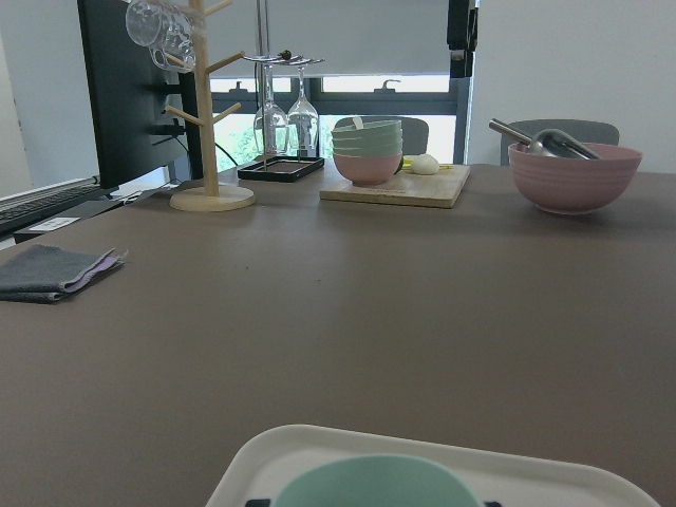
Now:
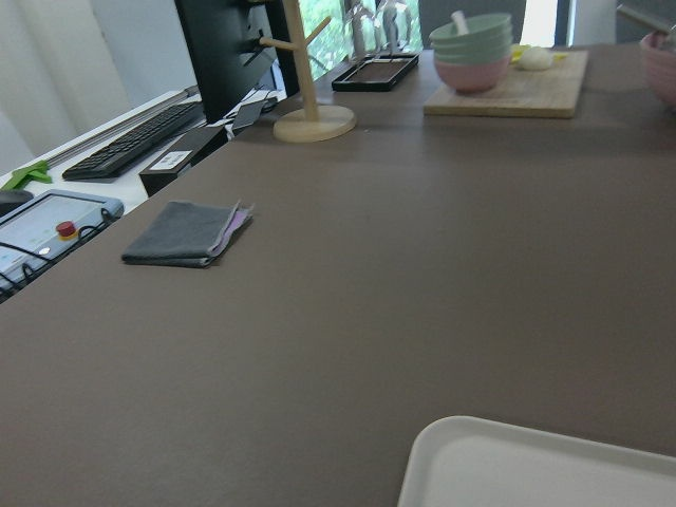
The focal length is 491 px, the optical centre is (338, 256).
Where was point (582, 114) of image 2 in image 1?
[460, 206]
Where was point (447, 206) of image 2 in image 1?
[328, 263]
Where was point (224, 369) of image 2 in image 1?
[40, 393]
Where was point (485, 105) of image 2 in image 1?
[376, 193]
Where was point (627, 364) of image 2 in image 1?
[484, 388]
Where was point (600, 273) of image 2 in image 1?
[465, 315]
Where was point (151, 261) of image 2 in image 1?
out of view
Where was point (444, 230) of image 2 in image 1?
[321, 280]
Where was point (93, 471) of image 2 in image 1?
out of view
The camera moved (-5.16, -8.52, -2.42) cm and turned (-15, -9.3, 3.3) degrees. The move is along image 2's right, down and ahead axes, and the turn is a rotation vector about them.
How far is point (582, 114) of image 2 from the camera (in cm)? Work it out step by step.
Same point in image 1: (460, 206)
Lens distortion: small
Without the rotation = (460, 206) rotated by (15, 9.3, -3.3) degrees = (554, 51)
Disparity in y = 51 - 114 = -63 px
Pixels from centre = 51 - 256 = -205 px
Depth = (focal length * move down - pixels from centre * move ahead) / disparity = (491 * (-8.52) - (-205) * (-2.42)) / (-63) = (-4183.32 - 496.1) / (-63) = -4679.42 / (-63) = 74.3 cm
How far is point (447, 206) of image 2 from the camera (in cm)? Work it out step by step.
Same point in image 1: (328, 263)
Lens distortion: small
Without the rotation = (328, 263) rotated by (15, 9.3, -3.3) degrees = (406, 129)
Disparity in y = 129 - 206 = -77 px
Pixels from centre = 129 - 256 = -127 px
Depth = (focal length * move down - pixels from centre * move ahead) / disparity = (491 * (-8.52) - (-127) * (-2.42)) / (-77) = (-4183.32 - 307.34) / (-77) = -4490.66 / (-77) = 58.3 cm
